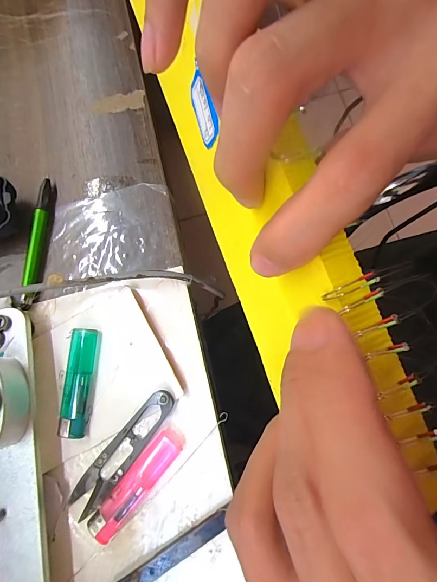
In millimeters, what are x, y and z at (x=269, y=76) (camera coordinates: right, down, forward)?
(12, -50, 76)

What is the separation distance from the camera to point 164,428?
0.775 feet

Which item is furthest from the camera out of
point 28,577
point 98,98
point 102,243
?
point 98,98

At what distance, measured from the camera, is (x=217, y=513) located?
21.7cm

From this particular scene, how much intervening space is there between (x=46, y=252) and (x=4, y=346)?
8.4 centimetres

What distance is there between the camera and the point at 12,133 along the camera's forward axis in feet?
1.017

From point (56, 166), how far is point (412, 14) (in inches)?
11.64

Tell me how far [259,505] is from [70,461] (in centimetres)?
20.1

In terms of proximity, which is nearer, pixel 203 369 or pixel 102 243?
pixel 203 369

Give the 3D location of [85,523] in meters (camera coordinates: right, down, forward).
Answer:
(-0.090, 0.157, 0.221)

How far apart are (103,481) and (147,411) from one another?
2.20 inches

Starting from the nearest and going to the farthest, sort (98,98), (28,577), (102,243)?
(28,577)
(102,243)
(98,98)

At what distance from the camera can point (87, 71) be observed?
31.9 cm

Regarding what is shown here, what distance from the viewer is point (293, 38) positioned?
74 millimetres

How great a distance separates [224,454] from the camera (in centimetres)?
23.2

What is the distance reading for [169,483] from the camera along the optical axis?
0.230 m

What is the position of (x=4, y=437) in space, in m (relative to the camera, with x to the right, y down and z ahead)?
(-0.139, 0.096, 0.214)

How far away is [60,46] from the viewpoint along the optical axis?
0.330 metres

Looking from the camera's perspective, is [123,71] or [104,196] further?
[123,71]

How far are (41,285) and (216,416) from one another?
0.532 feet

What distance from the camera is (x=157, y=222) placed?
0.908 feet

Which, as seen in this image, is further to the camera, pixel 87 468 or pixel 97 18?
pixel 97 18

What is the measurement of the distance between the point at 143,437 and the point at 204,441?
44 millimetres
